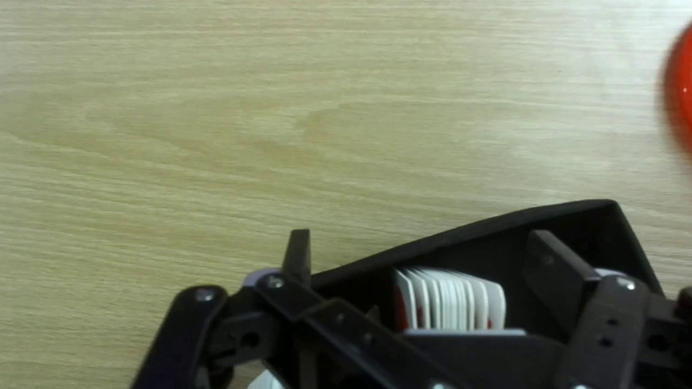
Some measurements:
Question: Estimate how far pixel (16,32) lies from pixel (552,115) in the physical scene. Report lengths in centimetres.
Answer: About 37.0 centimetres apart.

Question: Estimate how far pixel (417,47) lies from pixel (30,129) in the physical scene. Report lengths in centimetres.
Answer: About 26.9 centimetres apart.

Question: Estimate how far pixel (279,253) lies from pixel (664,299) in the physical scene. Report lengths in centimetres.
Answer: About 19.1 centimetres apart.

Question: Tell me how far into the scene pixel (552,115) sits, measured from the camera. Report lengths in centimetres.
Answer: 24.8 centimetres.

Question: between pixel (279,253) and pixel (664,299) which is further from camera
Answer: I think pixel (279,253).

